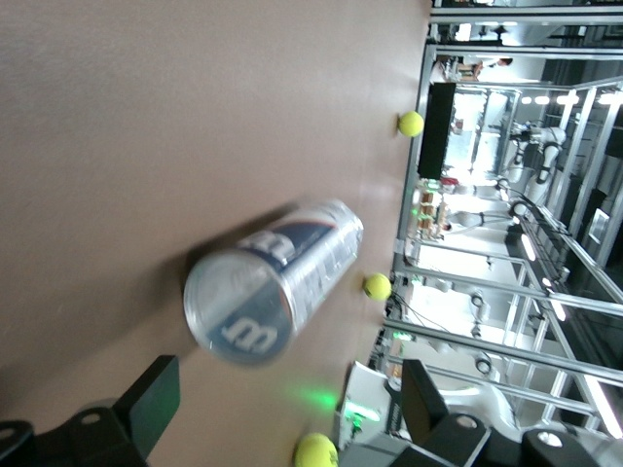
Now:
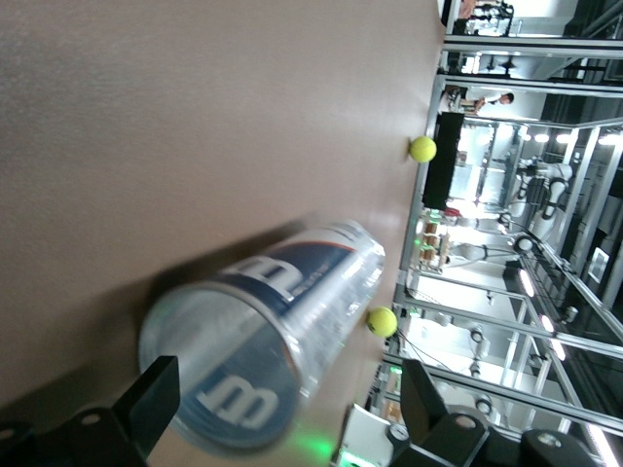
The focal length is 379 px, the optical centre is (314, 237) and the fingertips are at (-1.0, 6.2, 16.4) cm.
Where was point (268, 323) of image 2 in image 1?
[271, 278]
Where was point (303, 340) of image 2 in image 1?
[295, 291]
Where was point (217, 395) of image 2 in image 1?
[235, 330]
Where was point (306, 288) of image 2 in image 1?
[297, 255]
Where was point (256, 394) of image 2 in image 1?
[261, 331]
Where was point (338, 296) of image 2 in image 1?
[322, 261]
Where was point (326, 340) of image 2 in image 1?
[312, 293]
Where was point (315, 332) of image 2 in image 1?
[304, 286]
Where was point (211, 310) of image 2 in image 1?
[232, 270]
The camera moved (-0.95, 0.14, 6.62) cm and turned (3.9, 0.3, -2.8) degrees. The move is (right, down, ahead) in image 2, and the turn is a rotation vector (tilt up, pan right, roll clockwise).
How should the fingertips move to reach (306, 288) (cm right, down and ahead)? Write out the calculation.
Match in image 1: (297, 255)
Lens distortion: small, but the point shifts too little to triangulate reliably
Estimated depth ≈ 19.2 cm
Right of the camera = (x - centre x) * depth / focal length = (306 - 314) * 19.2 / 379 = -0.4 cm
Down from the camera = (y - centre y) * depth / focal length = (288 - 237) * 19.2 / 379 = 2.6 cm
From the fingertips = (right, down, depth) - fingertips = (-0.4, 2.6, 19.2) - (-1.0, 6.2, 16.4) = (0.6, -3.6, 2.8) cm
If I closed now, would that point be between the fingertips? no
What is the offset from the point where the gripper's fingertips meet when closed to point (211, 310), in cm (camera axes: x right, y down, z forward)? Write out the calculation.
Match in image 1: (232, 270)
Lens distortion: small
Corrected for the turn = (232, 270) rotated by (-3.9, -0.3, 2.8) degrees = (227, 292)
Shift in y = 292 - 310 = -18 px
Pixels from centre = 292 - 237 = 55 px
Depth = (focal length * move down - pixels from centre * move ahead) / shift = (379 * 0.14 - 55 * 6.62) / (-18) = (53.06 - 364.1) / (-18) = -311.04 / (-18) = 17.3 cm
Right of the camera = (x - centre x) * depth / focal length = (211 - 314) * 17.3 / 379 = -4.7 cm
Down from the camera = (y - centre y) * depth / focal length = (310 - 237) * 17.3 / 379 = 3.3 cm
From the fingertips = (right, down, depth) - fingertips = (-4.7, 3.3, 17.3) - (-1.0, 6.2, 16.4) = (-3.7, -2.9, 0.9) cm
If I closed now, would that point be between the fingertips? no
